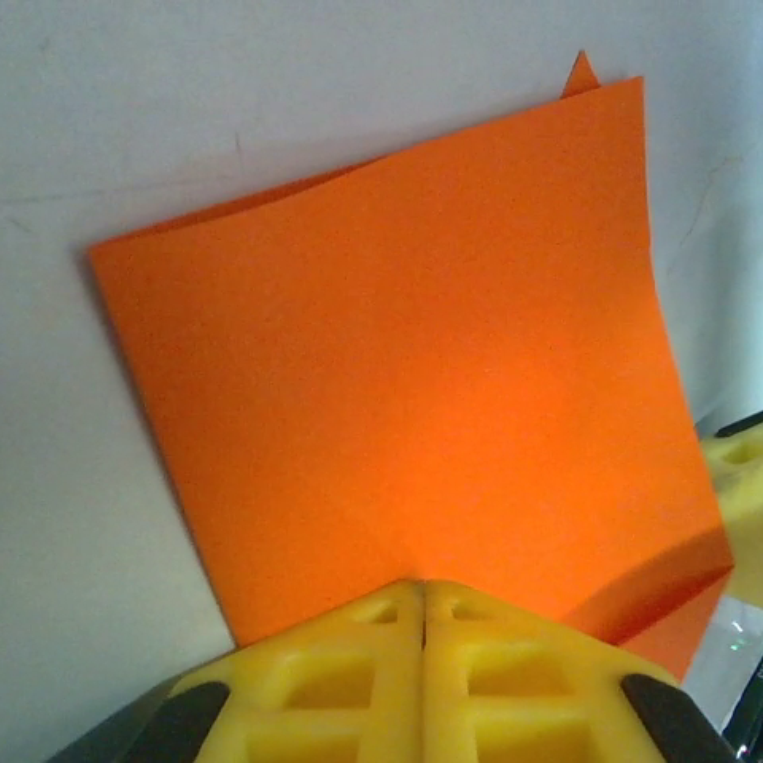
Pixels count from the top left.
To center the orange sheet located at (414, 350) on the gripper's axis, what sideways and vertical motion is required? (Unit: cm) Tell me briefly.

Move 0.2 cm to the left and 4.0 cm up.

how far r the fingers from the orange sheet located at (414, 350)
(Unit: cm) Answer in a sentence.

The distance from the fingertips to the orange sheet located at (414, 350) is 4.1 cm.

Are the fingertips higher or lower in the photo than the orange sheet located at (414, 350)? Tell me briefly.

The fingertips are lower in the photo.

